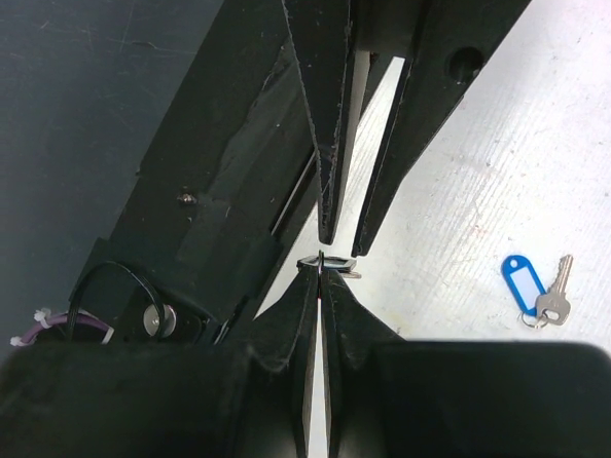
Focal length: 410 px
Is the small silver key at column 551, row 305 outside the sphere of radius 15 centimetres centered on the gripper fingertips?
A: Yes
B: No
A
Lateral avoidance of the blue-tagged key at column 519, row 274: which direction should the gripper move?
A: right
B: left
B
